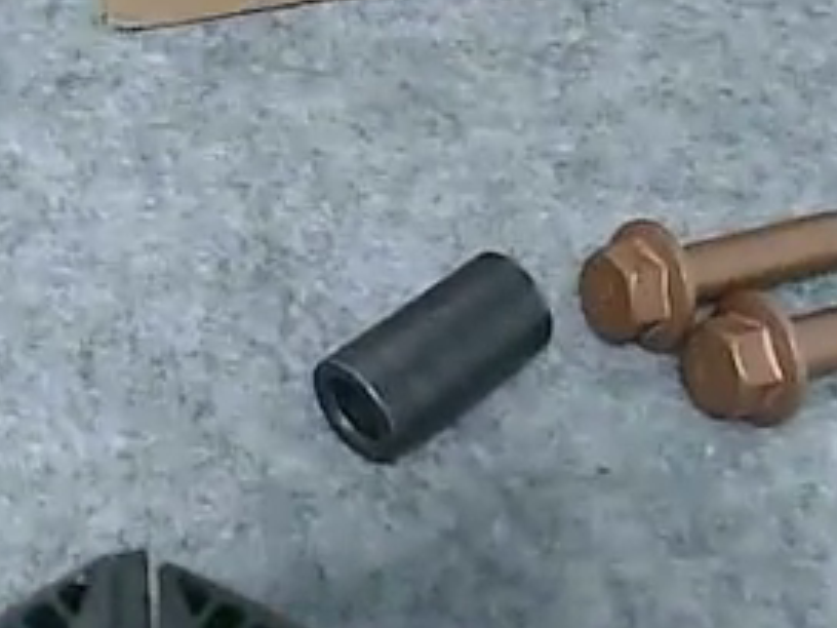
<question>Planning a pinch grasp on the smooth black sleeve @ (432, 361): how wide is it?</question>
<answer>0.018 metres</answer>
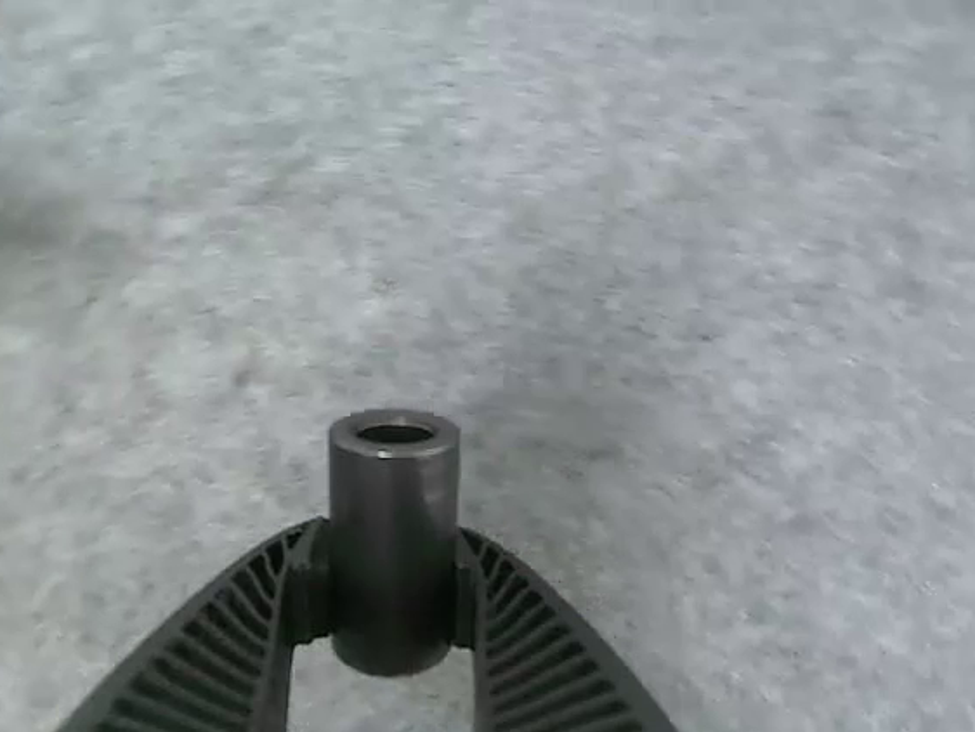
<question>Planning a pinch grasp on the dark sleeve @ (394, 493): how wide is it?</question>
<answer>0.019 metres</answer>
